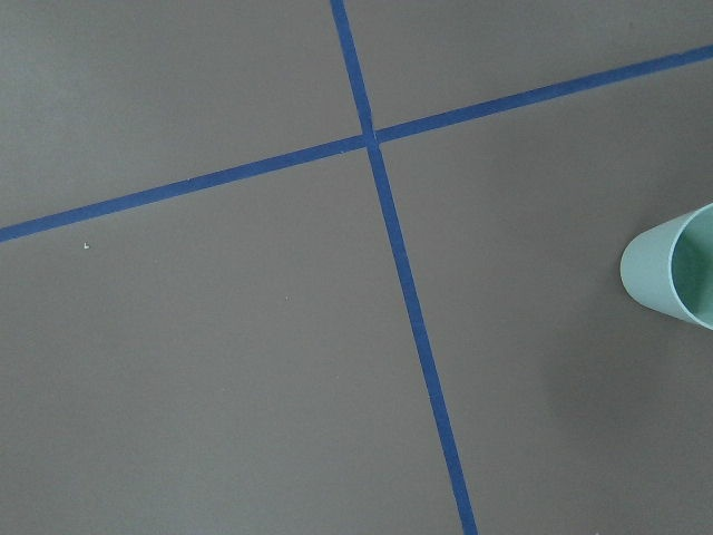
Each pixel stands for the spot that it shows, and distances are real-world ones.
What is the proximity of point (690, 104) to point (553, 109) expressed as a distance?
100mm

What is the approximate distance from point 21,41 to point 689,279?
52.5 cm

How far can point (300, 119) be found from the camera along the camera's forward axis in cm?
38.4

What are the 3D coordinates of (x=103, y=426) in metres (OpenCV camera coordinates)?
(-0.190, 0.117, 0.387)

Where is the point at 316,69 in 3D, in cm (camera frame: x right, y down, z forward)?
(-2.9, -14.8, 38.3)

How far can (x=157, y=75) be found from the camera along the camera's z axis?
0.387 m

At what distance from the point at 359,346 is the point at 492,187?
0.500ft

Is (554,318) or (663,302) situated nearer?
(663,302)

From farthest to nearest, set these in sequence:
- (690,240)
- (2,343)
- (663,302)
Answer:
(2,343) > (690,240) > (663,302)

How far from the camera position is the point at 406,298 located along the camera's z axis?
381 millimetres

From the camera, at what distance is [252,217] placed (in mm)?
385

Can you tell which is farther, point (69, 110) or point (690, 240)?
point (69, 110)

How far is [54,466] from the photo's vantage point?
0.387 m

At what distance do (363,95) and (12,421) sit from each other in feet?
1.181

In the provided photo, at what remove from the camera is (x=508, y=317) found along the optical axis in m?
0.379

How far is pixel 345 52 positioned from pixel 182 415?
0.968 ft

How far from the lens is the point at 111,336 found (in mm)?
387

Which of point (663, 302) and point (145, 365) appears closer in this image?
point (663, 302)

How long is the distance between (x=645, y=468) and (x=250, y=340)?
30.4 centimetres

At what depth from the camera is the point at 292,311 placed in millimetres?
383

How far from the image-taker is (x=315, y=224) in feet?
1.258

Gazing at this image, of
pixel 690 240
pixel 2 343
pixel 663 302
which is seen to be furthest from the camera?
pixel 2 343

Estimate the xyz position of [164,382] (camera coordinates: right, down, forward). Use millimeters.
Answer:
(-143, 84, 386)
